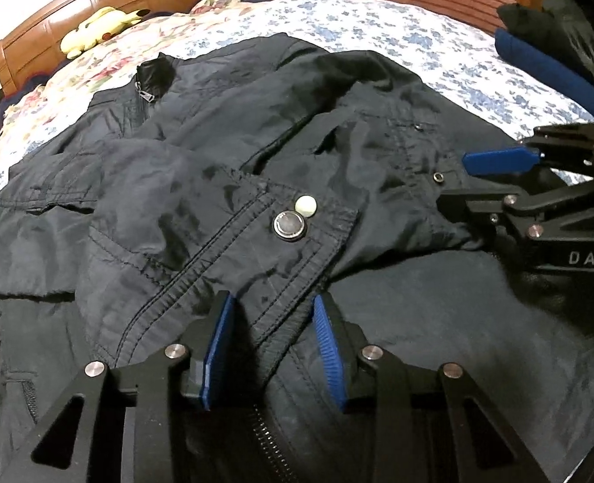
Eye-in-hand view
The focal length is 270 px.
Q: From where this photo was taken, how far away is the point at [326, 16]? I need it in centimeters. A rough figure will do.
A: 40 centimeters
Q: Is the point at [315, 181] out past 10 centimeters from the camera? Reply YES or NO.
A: YES
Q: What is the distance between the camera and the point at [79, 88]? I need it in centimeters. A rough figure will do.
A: 49 centimeters
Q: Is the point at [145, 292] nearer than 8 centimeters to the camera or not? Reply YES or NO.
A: NO
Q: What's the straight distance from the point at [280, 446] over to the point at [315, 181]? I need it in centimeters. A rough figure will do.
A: 13 centimeters
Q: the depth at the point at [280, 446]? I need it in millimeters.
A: 83 millimeters
